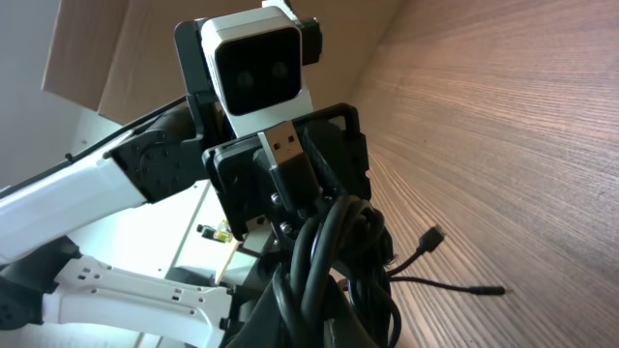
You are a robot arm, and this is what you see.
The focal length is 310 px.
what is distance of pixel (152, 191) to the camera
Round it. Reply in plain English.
Close to 10 inches.
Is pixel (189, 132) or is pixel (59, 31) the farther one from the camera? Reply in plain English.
Looks like pixel (59, 31).
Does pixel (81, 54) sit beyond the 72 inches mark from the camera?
No
